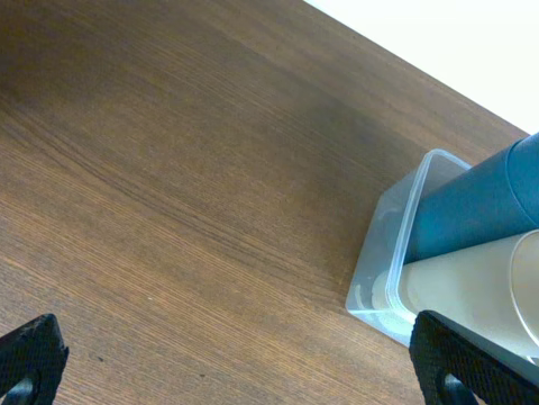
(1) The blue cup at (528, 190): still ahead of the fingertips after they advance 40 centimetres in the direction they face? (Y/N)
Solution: N
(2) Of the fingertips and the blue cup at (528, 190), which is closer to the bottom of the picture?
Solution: The fingertips
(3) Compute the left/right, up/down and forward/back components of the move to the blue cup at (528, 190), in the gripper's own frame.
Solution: Right by 21.3 centimetres; down by 3.7 centimetres; forward by 17.3 centimetres
